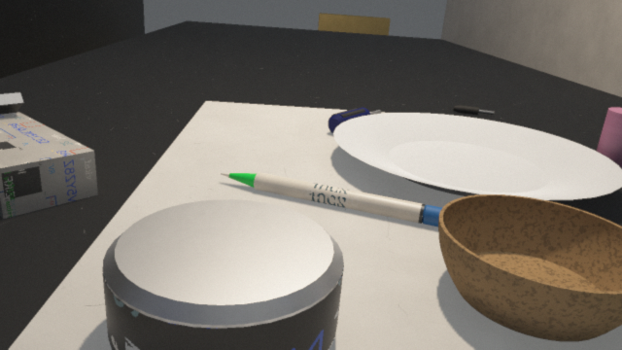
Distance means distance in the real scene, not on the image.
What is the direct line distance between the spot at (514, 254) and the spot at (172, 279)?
0.179 m
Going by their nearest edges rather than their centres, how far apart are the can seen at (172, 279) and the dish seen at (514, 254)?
0.049 m
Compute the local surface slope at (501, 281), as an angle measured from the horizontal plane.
81 degrees
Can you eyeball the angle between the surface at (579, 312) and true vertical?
15 degrees
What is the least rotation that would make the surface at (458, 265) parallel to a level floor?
74 degrees
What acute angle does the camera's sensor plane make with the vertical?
20 degrees
